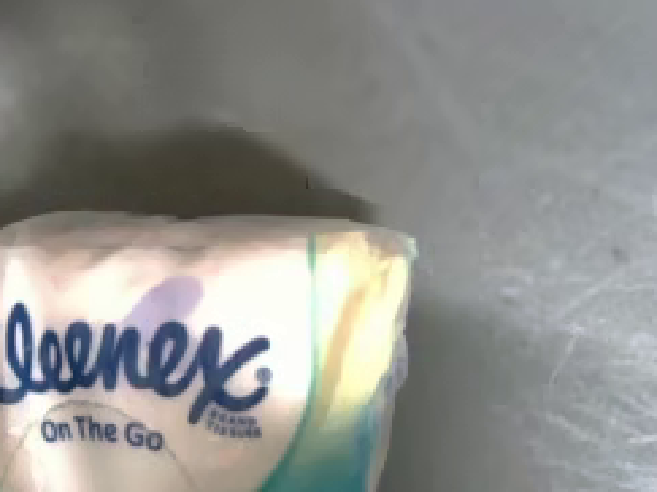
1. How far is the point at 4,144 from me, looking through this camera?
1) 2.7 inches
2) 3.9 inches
2
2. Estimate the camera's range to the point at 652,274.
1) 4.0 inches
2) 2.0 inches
1
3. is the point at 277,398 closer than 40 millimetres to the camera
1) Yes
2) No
2
